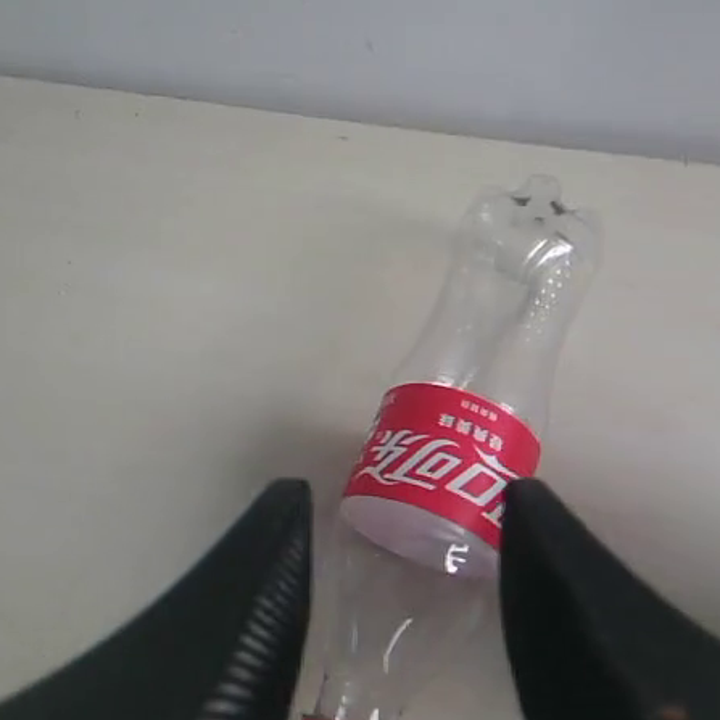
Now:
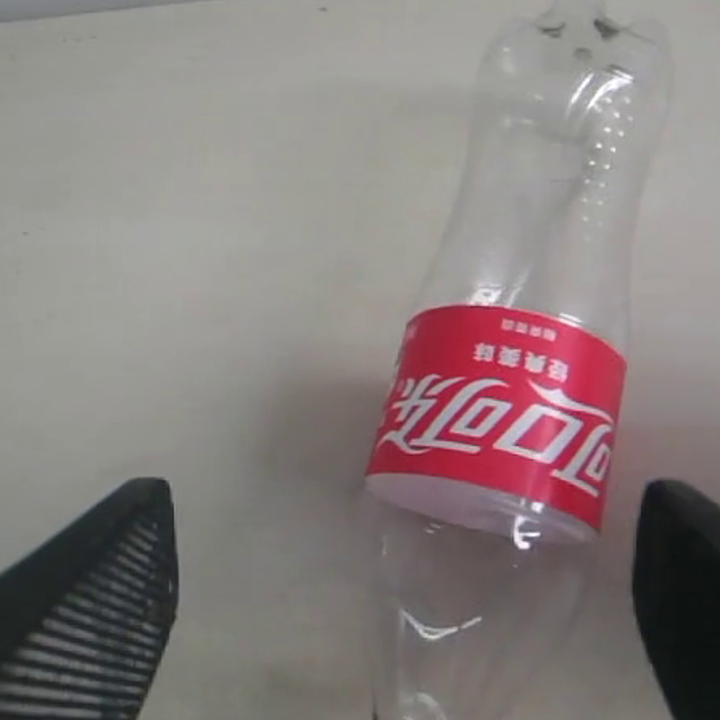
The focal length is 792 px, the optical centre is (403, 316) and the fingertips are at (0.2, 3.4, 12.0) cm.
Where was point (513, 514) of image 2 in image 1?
[450, 541]
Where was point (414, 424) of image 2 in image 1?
[389, 463]
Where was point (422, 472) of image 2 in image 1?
[391, 498]
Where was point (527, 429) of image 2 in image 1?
[469, 479]
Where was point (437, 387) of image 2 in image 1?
[408, 439]
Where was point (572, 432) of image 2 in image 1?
[500, 488]
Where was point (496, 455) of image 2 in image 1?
[446, 493]
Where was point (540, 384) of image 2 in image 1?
[482, 450]
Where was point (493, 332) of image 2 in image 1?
[454, 407]
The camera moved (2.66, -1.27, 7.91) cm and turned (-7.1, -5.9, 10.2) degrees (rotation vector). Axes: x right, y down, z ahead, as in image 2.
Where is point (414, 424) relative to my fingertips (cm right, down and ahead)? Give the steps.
In image 1: (389, 463)
Lens distortion: small
Corrected for the turn = (389, 463) rotated by (7.1, 5.9, -10.2) degrees = (487, 357)
Shift in x = 487 − 414 = 73 px
Pixels from centre = 487 − 403 = 84 px
Depth = (focal length × move right − pixels from centre × move ahead) ÷ shift = (792 × 2.66 − 84 × 7.91) ÷ 73 = (2106.72 − 664.44) ÷ 73 = 1442.28 ÷ 73 = 19.8 cm
Right of the camera = (x − centre x) × depth ÷ focal length = (414 − 403) × 19.8 ÷ 792 = 0.3 cm
Down from the camera = (y − centre y) × depth ÷ focal length = (424 − 316) × 19.8 ÷ 792 = 2.7 cm
From the fingertips = (right, down, depth) − fingertips = (0.3, 2.7, 19.8) − (0.2, 3.4, 12.0) = (0.1, -0.7, 7.8) cm
Between the fingers? no
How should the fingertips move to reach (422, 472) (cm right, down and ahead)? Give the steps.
In image 1: (391, 498)
Lens distortion: small
Corrected for the turn = (391, 498) rotated by (7.1, 5.9, -10.2) degrees = (495, 390)
Shift in y = 390 − 472 = -82 px
Pixels from centre = 390 − 316 = 74 px
Depth = (focal length × move down − pixels from centre × move ahead) ÷ shift = (792 × (-1.27) − 74 × 7.91) ÷ (-82) = (-1005.84 − 585.34) ÷ (-82) = -1591.18 ÷ (-82) = 19.4 cm
Right of the camera = (x − centre x) × depth ÷ focal length = (422 − 403) × 19.4 ÷ 792 = 0.5 cm
Down from the camera = (y − centre y) × depth ÷ focal length = (472 − 316) × 19.4 ÷ 792 = 3.8 cm
From the fingertips = (right, down, depth) − fingertips = (0.5, 3.8, 19.4) − (0.2, 3.4, 12.0) = (0.3, 0.4, 7.4) cm
Between the fingers? no
